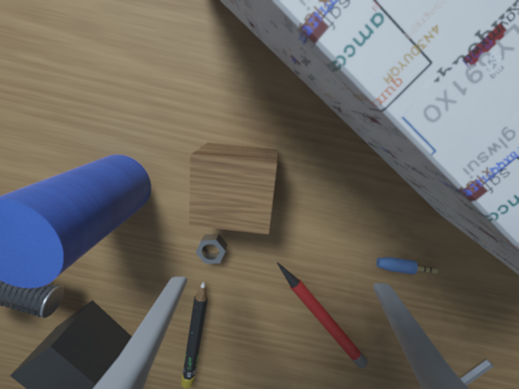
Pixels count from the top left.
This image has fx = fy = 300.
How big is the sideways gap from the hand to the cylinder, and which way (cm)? Left by 7.9 centimeters
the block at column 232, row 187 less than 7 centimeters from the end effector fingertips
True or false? True
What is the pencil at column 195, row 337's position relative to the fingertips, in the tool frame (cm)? Left by 5.4 centimeters, down by 8.2 centimeters, forward by 5.0 centimeters
